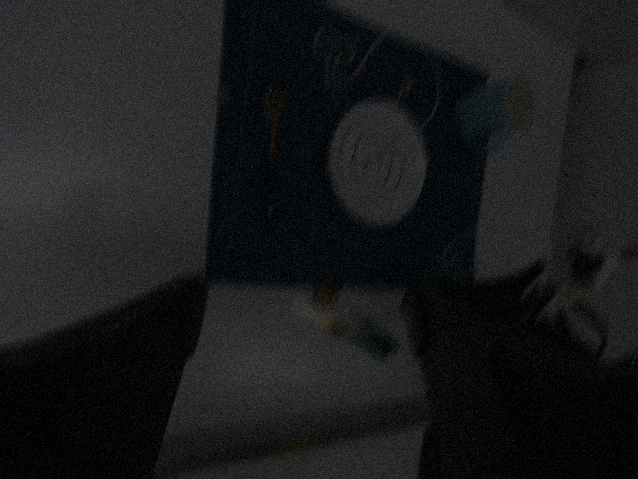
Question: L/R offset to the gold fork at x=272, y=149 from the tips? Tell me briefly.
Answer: 5 cm to the left.

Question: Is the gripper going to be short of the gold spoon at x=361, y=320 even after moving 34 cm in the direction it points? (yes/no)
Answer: No

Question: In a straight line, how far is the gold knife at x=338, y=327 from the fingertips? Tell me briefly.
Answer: Roughly 42 cm.

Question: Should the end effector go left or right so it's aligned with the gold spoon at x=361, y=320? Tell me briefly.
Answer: Right, judging by the image.

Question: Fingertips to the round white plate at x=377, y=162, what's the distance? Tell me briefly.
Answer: I'd put it at 44 cm.

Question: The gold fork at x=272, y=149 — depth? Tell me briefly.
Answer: It's about 48 cm away.

